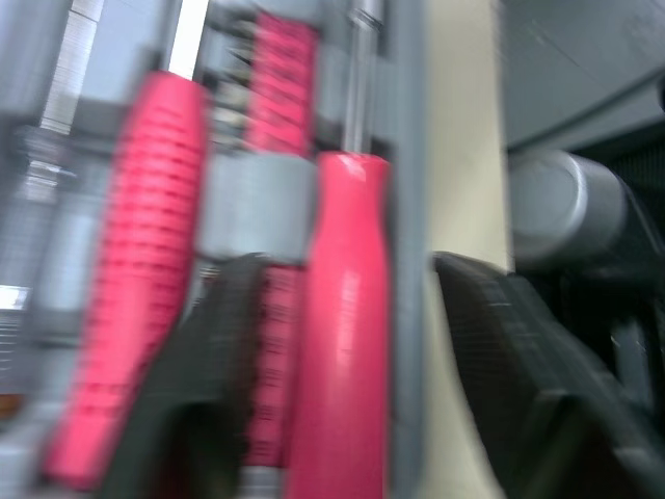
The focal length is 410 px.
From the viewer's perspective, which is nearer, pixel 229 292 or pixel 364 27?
pixel 229 292

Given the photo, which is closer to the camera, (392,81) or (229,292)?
(229,292)

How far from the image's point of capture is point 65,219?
0.328 feet

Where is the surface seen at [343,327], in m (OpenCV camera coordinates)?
(0.002, 0.019, 0.101)

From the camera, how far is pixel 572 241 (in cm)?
30.2

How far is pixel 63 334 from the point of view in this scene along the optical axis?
9.5 cm

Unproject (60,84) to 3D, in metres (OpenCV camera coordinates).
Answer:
(-0.074, -0.045, 0.109)

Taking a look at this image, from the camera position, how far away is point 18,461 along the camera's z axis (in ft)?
0.269

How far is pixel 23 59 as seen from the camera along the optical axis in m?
0.109

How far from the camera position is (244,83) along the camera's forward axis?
12.5 centimetres

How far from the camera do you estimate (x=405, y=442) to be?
96 millimetres

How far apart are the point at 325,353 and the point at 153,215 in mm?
53

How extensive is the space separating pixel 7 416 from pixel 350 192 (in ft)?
0.315

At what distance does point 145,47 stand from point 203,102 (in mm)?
23

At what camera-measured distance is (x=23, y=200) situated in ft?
0.337

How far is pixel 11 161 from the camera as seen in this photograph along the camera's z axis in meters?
0.105

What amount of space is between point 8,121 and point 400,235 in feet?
0.355

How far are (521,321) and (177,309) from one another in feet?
0.268

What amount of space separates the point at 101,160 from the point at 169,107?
0.023m

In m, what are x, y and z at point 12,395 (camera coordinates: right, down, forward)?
(-0.072, 0.033, 0.090)
